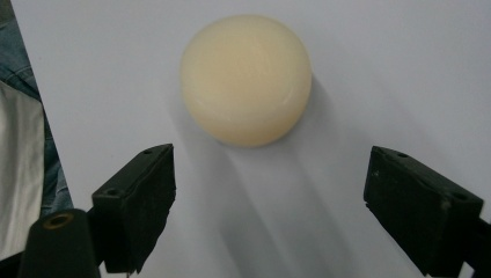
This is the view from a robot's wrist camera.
open gripper how much for the soap bar at (246, 79)?
A: 41 millimeters
B: 61 millimeters
C: 93 millimeters
B

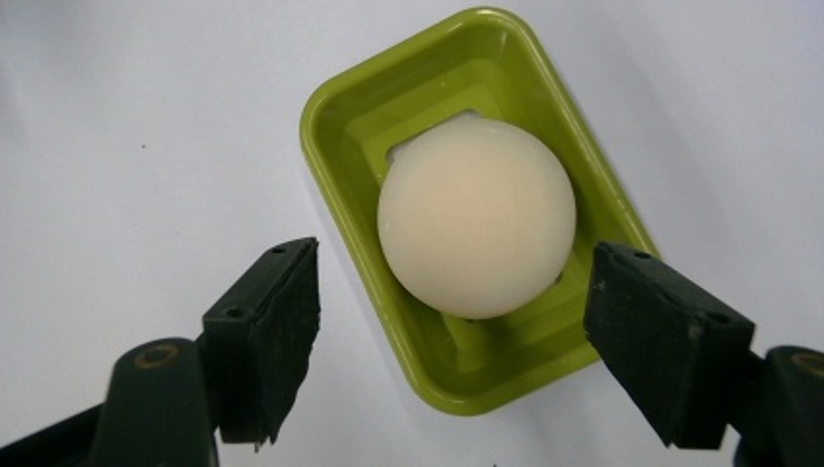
open gripper how much for the cream ball at (477, 230)?
A: 260 millimeters
B: 64 millimeters
C: 129 millimeters
B

